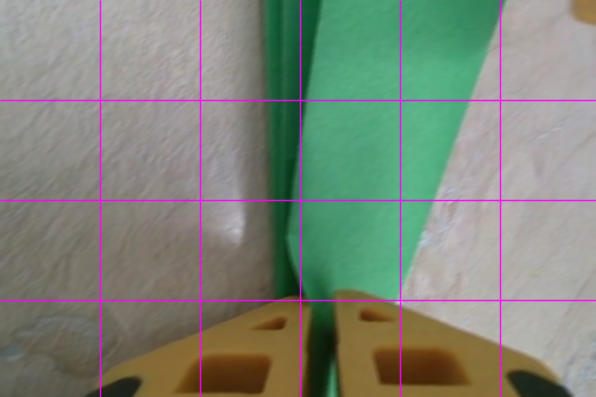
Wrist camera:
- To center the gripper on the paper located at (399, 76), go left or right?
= right
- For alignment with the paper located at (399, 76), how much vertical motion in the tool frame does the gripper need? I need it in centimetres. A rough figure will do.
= up by 4
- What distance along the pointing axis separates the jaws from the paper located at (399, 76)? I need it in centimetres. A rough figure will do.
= 2
